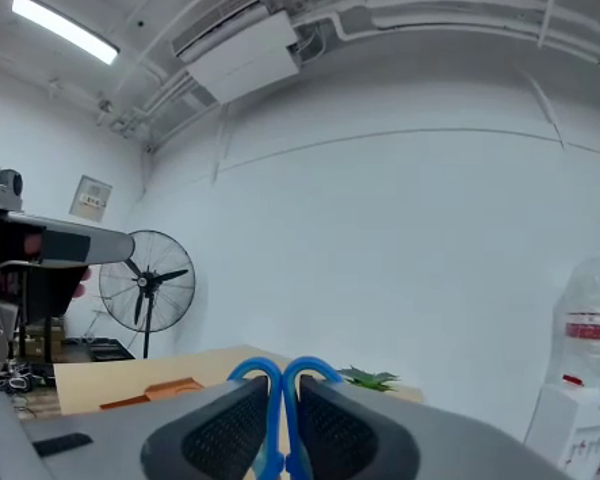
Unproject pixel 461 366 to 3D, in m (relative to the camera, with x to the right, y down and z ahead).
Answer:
(0.711, 0.510, 0.648)

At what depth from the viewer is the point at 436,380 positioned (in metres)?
0.671

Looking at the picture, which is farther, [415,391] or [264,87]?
[264,87]

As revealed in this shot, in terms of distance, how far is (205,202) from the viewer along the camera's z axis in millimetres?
1731

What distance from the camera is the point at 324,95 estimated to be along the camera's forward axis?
60.17 inches

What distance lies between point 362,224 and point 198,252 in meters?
1.283

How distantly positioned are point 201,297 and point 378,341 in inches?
49.98

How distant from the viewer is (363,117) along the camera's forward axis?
4.236 ft

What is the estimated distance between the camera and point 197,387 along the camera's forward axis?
38.9cm

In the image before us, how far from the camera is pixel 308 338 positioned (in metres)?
0.981

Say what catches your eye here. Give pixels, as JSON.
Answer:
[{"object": "ceiling tube", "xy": [62, 29]}]

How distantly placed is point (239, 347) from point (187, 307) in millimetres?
563

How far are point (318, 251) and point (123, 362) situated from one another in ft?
3.363

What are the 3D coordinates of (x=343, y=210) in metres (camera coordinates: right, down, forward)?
(0.239, -0.163, 1.132)

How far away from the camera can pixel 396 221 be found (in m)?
0.990

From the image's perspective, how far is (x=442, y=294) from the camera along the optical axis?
2.596ft

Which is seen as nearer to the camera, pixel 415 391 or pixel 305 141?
pixel 415 391

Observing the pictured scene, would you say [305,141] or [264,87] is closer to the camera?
[305,141]
